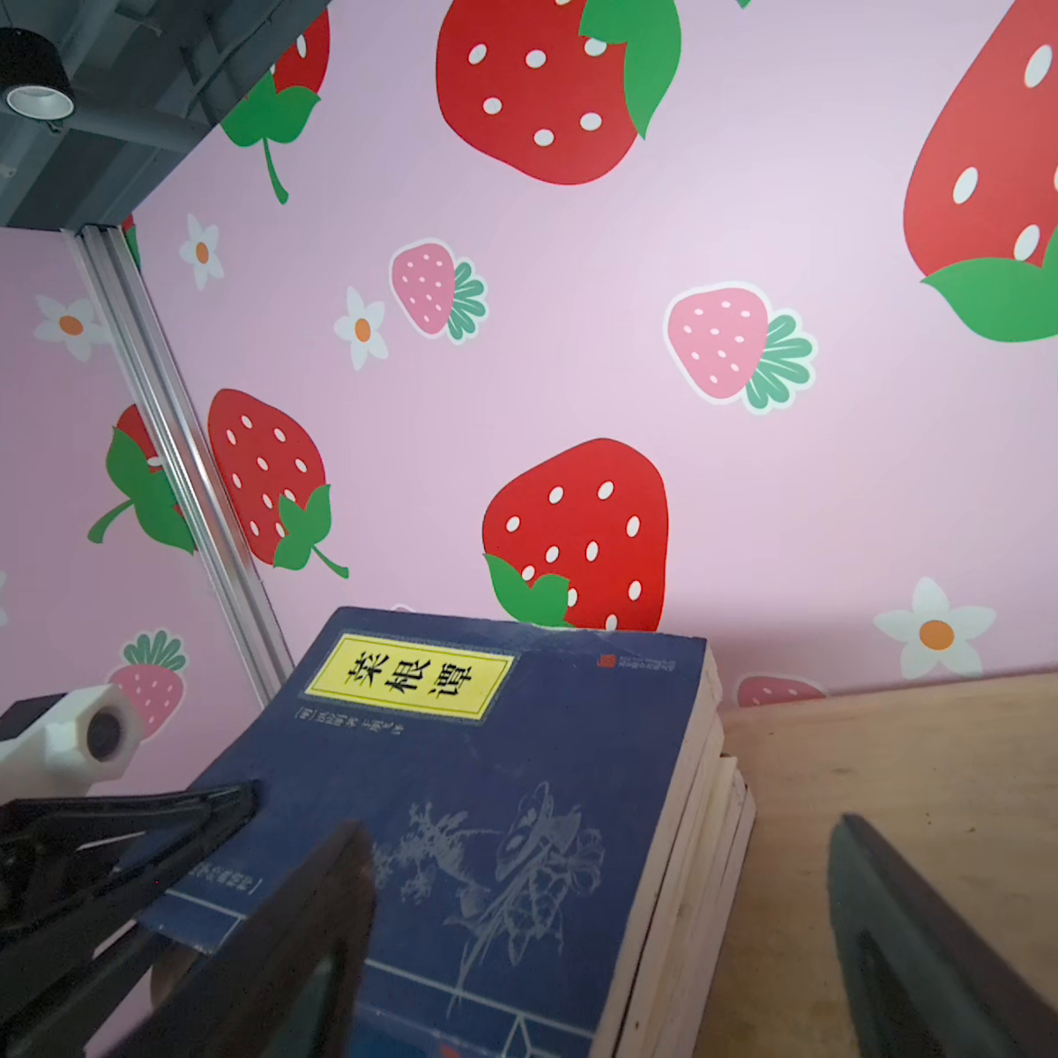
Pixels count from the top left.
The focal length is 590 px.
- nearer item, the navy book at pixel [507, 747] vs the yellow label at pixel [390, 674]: the navy book
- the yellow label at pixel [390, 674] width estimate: 1.1 inches
